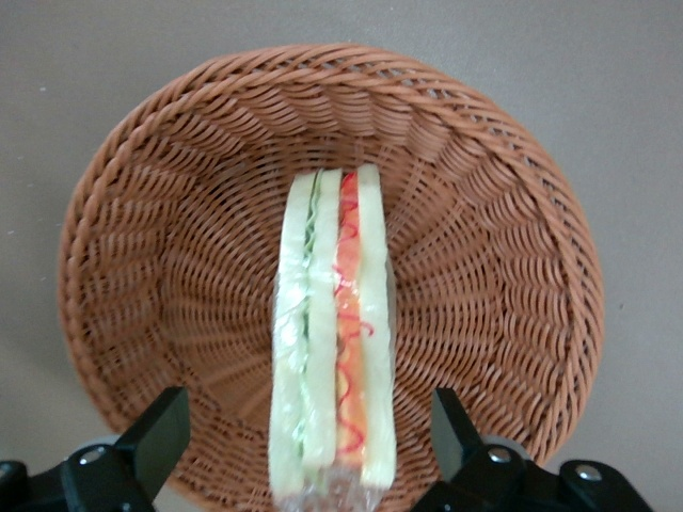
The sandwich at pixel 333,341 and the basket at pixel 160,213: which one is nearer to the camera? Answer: The sandwich
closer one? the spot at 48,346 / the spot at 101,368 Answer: The spot at 101,368
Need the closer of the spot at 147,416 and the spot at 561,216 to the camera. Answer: The spot at 147,416
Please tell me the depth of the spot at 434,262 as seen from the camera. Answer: 9.7 in
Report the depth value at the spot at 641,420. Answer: 11.1 in
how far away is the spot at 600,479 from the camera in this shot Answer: 3.6 in
